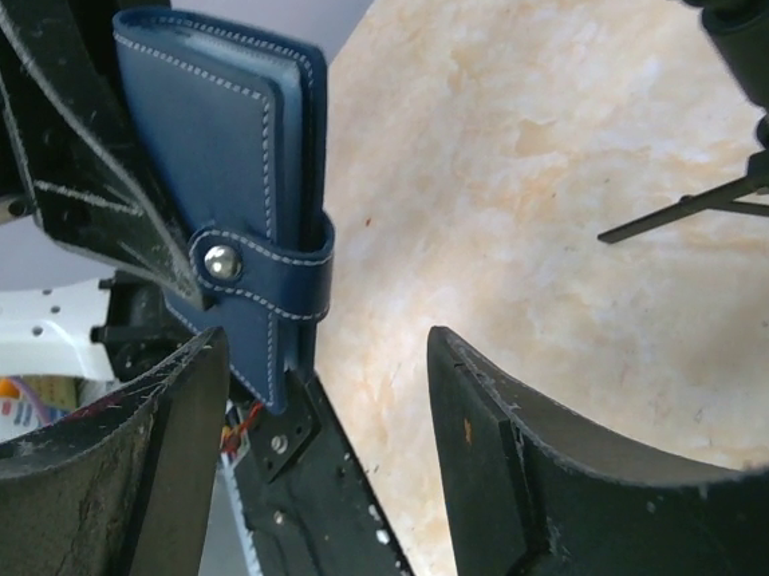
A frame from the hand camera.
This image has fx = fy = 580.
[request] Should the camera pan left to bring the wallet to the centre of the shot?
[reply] Yes
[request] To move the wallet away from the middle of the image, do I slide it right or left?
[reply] Left
